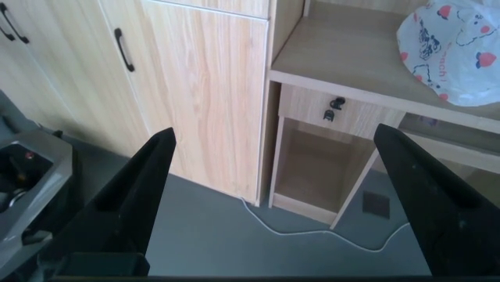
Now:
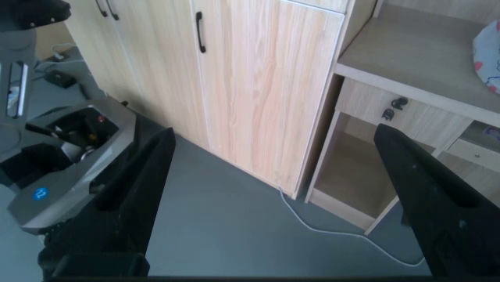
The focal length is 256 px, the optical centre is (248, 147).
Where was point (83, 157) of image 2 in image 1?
[11, 203]
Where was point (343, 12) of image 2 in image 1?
[266, 18]
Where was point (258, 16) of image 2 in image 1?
[181, 29]
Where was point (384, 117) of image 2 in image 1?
[326, 118]
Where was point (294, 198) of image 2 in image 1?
[257, 205]
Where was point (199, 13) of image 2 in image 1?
[118, 30]
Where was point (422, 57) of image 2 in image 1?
[353, 54]
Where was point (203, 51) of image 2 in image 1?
[131, 70]
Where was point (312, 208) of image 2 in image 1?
[276, 213]
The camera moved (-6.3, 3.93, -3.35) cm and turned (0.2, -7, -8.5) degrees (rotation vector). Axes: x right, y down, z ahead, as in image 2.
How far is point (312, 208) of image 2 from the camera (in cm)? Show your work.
Same point in image 1: (276, 213)
Lens distortion: small
Without the rotation = (276, 213) rotated by (-0.2, 7, 8.5) degrees = (298, 221)
Parallax in x = 298 - 312 = -14 px
Pixels from centre = 298 - 248 = 50 px
Depth = (focal length * move right - pixels from centre * move ahead) / parallax = (256 * (-6.3) - 50 * (-3.35)) / (-14) = (-1612.8 - (-167.5)) / (-14) = -1445.3 / (-14) = 103.2 cm
